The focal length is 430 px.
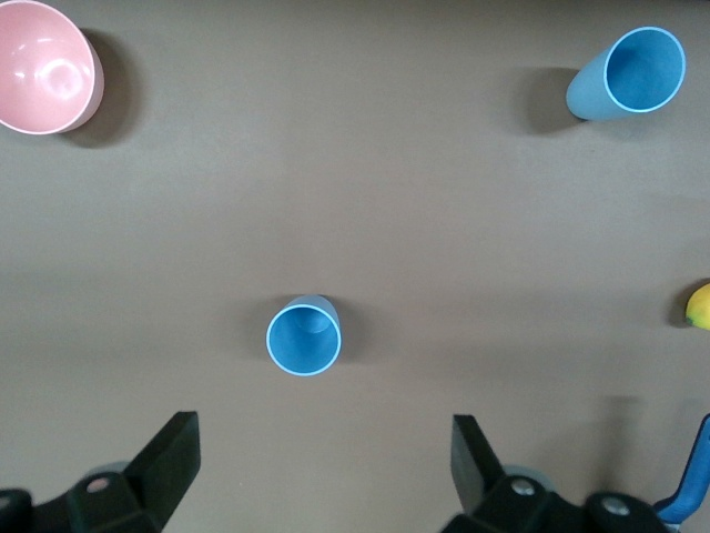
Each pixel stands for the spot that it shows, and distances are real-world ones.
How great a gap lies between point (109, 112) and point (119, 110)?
0.013 m

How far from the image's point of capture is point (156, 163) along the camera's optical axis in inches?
20.57

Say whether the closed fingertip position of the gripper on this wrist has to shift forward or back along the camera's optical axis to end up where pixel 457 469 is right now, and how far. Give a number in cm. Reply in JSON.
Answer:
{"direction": "back", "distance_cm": 2.6}

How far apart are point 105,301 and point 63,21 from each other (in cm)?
32.3

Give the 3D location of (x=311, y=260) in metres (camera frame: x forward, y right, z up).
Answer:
(0.540, -0.059, 0.010)

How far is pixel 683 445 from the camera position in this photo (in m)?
0.578

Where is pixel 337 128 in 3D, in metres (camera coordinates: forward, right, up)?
(0.515, -0.024, 0.168)

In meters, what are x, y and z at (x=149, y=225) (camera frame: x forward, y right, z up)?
(0.534, -0.261, 0.053)

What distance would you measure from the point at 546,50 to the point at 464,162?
15.9 cm

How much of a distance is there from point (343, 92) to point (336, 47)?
0.052 meters

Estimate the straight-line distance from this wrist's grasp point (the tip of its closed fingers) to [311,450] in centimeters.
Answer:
46.2

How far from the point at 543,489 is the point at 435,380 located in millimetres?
473

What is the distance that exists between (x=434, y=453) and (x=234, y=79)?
0.543 meters

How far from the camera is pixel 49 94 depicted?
0.500 meters

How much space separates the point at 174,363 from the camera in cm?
56.3

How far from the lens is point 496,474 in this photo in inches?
4.45

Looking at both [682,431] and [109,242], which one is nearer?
[109,242]

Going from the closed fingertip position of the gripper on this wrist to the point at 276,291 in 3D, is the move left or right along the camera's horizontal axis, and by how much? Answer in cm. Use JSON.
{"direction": "left", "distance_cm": 9.2}

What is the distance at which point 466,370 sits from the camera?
0.562 metres

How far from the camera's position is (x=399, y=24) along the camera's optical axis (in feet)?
1.628

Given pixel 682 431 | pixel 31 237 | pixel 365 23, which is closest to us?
pixel 365 23

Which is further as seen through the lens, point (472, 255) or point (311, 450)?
point (311, 450)

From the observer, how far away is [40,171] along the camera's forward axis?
0.525 m

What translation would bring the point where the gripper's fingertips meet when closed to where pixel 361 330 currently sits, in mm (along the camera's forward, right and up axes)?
(390, 15, -20)

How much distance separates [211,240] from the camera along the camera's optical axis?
0.537 meters

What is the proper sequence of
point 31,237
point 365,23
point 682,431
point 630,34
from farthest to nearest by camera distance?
point 682,431 > point 31,237 > point 365,23 > point 630,34
